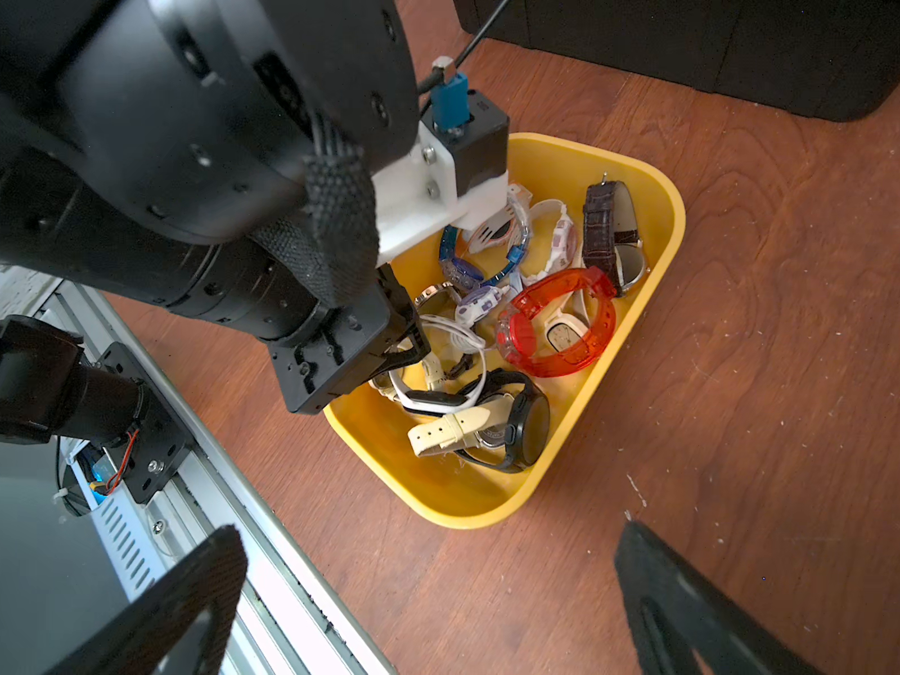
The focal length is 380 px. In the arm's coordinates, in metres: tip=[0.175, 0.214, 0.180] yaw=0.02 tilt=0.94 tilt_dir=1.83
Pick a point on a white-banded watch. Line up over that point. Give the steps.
White-banded watch: pixel (433, 401)
Going straight down, the gripper lands at: (519, 533)
Error right in the image: about -0.046 m
Error up in the image: about 0.074 m
Image right, in the arm's axes = (cos(yaw), sin(yaw)) = (cos(0.02), sin(0.02)) = (1.000, 0.020)
Image up, in the arm's axes = (-sin(yaw), cos(yaw)) = (-0.020, 1.000)
Move = error right * image right + error up * image up = -0.046 * (1.000, 0.020) + 0.074 * (-0.020, 1.000) = (-0.047, 0.073) m
New position = tip + move = (0.175, 0.214) + (-0.047, 0.073) = (0.128, 0.287) m
Distance to move = sqrt((-0.047)^2 + 0.073^2) = 0.087 m
Lined up already (within 0.02 m)? 0.087 >= 0.02, so no
